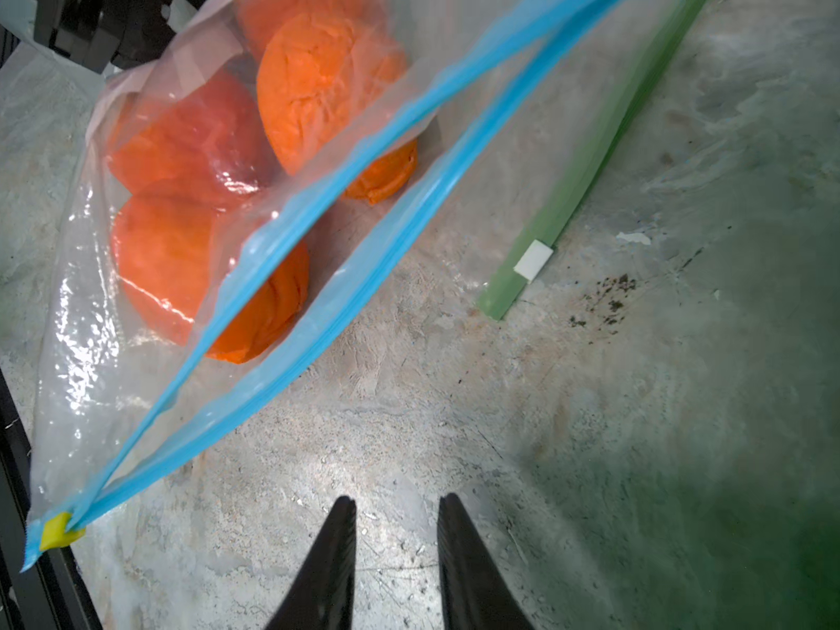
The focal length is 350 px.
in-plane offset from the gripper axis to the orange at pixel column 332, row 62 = left by 2.1 centimeters, up by 10.5 centimeters
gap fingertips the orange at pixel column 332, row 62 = 13.6 centimeters
